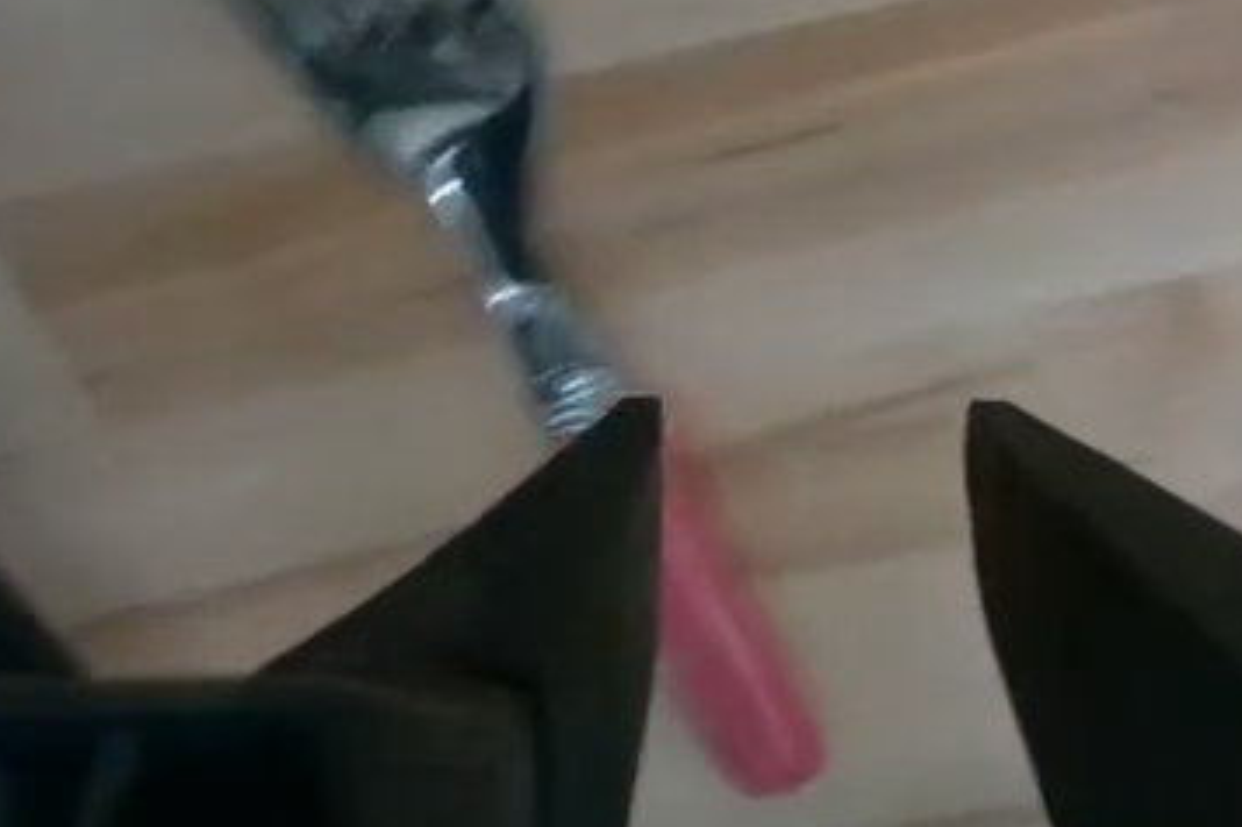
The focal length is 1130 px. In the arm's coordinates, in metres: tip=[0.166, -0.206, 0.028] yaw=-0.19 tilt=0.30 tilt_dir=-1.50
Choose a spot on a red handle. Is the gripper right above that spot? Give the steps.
Red handle: at (741, 696)
Going straight down, the gripper lands at: (774, 227)
Error right in the picture: about -0.004 m
Error up in the picture: about -0.084 m
Picture right, in the arm's axes = (cos(yaw), sin(yaw)) = (cos(-0.19), sin(-0.19)) = (0.982, -0.189)
Picture up, in the arm's axes = (-sin(yaw), cos(yaw)) = (0.189, 0.982)
Move = error right * picture right + error up * picture up = -0.004 * (0.982, -0.189) + (-0.084) * (0.189, 0.982) = (-0.020, -0.082) m
Target = tip + move = (0.166, -0.206) + (-0.020, -0.082) = (0.146, -0.288) m
Length of the move = sqrt((-0.020)^2 + (-0.082)^2) = 0.084 m
Lined up (within 0.02 m)? 0.084 >= 0.02, so no
